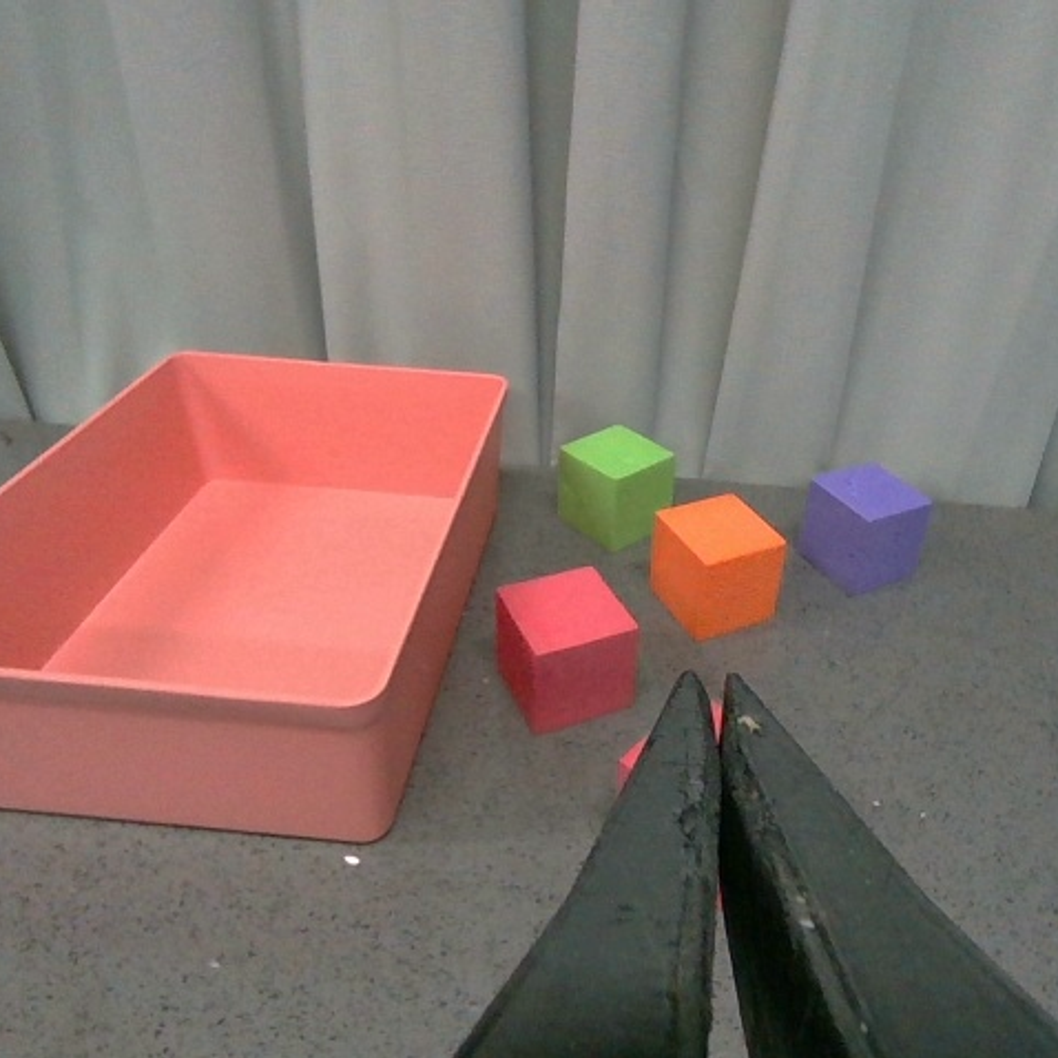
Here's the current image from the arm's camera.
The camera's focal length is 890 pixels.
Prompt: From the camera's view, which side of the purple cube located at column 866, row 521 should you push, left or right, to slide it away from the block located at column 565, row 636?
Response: left

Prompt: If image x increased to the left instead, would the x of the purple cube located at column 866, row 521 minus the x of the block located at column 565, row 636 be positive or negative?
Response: negative

